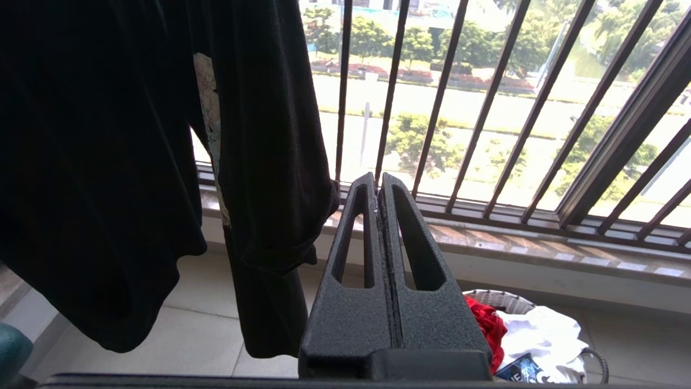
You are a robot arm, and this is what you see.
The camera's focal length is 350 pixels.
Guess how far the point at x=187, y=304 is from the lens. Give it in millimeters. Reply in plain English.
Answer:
In camera coordinates, the point at x=187, y=304 has a depth of 1239 mm.
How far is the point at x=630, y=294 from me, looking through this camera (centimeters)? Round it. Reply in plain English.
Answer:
The point at x=630, y=294 has a depth from the camera of 121 cm.
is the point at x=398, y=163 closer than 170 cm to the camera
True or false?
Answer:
True
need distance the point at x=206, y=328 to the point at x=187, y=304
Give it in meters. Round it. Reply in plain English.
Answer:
A straight line from the point at x=206, y=328 to the point at x=187, y=304 would be 0.12 m long.
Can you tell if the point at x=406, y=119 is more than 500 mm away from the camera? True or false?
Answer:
True
